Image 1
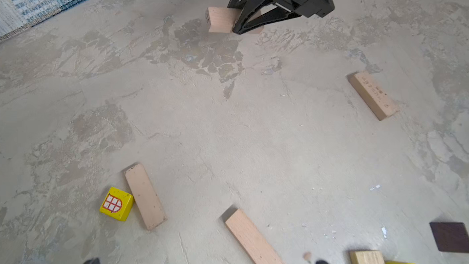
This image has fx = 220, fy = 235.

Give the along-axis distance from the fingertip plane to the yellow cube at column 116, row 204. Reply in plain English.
Only counting the approach direction, the yellow cube at column 116, row 204 is forward of the fingertip plane by 13.8 centimetres.
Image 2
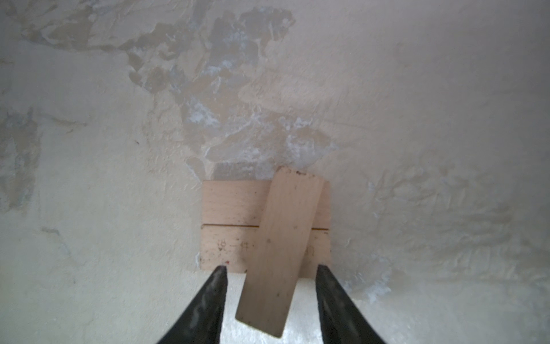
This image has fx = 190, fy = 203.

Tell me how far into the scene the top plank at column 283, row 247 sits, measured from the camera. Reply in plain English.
As far as I can tell, the top plank at column 283, row 247 is 9.5 centimetres from the camera.
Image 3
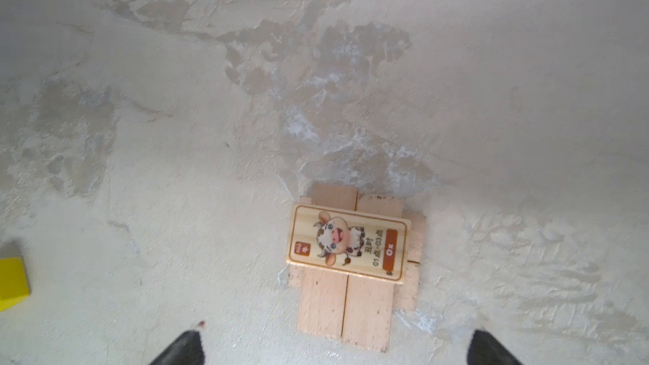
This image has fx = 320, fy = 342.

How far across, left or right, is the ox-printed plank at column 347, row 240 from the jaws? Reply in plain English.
The left/right gap between the gripper fingers and the ox-printed plank at column 347, row 240 measures 0.7 centimetres to the right.
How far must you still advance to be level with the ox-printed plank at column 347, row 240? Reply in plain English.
Measured along the approach axis, the fingertips are short of the ox-printed plank at column 347, row 240 by 6.3 centimetres.
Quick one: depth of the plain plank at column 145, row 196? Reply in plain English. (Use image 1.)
From where the picture was taken, the plain plank at column 145, row 196 is about 27.6 centimetres away.
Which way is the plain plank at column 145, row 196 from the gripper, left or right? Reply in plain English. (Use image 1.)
The lateral correction needed for the plain plank at column 145, row 196 is to the left.
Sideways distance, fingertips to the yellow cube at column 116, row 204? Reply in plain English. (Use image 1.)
To be in line with the yellow cube at column 116, row 204, the fingertips should slide 10.5 centimetres to the left.
